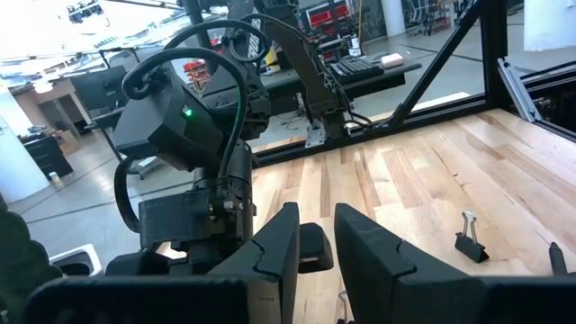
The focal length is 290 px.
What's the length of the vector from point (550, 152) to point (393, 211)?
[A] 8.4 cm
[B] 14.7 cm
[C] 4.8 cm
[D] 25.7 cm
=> D
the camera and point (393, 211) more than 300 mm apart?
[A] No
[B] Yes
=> B
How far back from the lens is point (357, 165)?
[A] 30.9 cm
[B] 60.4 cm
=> B
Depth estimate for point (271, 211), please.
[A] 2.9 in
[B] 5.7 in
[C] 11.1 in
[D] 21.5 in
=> D
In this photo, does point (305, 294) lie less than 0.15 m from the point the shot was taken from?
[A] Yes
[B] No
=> B
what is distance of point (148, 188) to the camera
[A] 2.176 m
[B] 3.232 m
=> B
